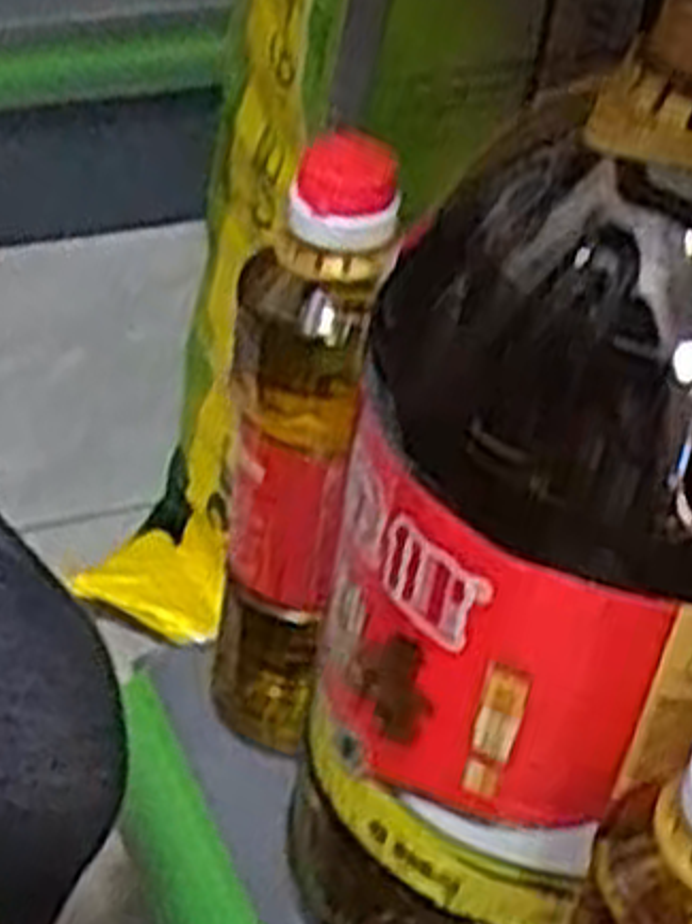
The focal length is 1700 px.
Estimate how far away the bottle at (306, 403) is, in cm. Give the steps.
Endpoints: (349, 130), (228, 729)
Actual size ≈ 20.8 cm
Size in the image = √((349 − 228)² + (729 − 130)²) = 611 px
Depth = focal length × actual size / size in the image = 1700 × 20.8 / 611 = 57.9 cm
